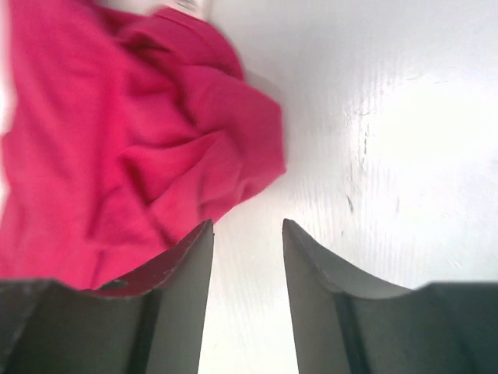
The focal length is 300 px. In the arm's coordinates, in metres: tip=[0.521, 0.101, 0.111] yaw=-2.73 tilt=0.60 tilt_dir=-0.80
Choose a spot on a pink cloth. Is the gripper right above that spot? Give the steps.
Pink cloth: at (141, 135)
Going straight down, the gripper lands at: (273, 182)
Error right in the image ≈ -0.086 m
Error up in the image ≈ 0.035 m
Image right, in the arm's axes = (cos(yaw), sin(yaw)) = (cos(-2.73), sin(-2.73)) = (-0.916, -0.400)
Image up, in the arm's axes = (-sin(yaw), cos(yaw)) = (0.400, -0.916)
Move = error right · image right + error up · image up = -0.086 · (-0.916, -0.400) + 0.035 · (0.400, -0.916) = (0.093, 0.002) m
Goal = tip + move = (0.521, 0.101) + (0.093, 0.002) = (0.614, 0.103) m
Length of the move = √(0.093² + 0.002²) = 0.093 m
Lined up (within 0.02 m)? 0.093 ≥ 0.02, so no
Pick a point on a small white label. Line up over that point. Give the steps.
Small white label: at (196, 12)
Going straight down, the gripper lands at: (273, 182)
Error right in the image ≈ -0.049 m
Error up in the image ≈ 0.111 m
Image right, in the arm's axes = (cos(yaw), sin(yaw)) = (cos(-2.73), sin(-2.73)) = (-0.916, -0.400)
Image up, in the arm's axes = (-sin(yaw), cos(yaw)) = (0.400, -0.916)
Move = error right · image right + error up · image up = -0.049 · (-0.916, -0.400) + 0.111 · (0.400, -0.916) = (0.089, -0.082) m
Goal = tip + move = (0.521, 0.101) + (0.089, -0.082) = (0.610, 0.019) m
Length of the move = √(0.089² + (-0.082)²) = 0.121 m
Lined up before moving (within 0.02 m)? 0.121 ≥ 0.02, so no
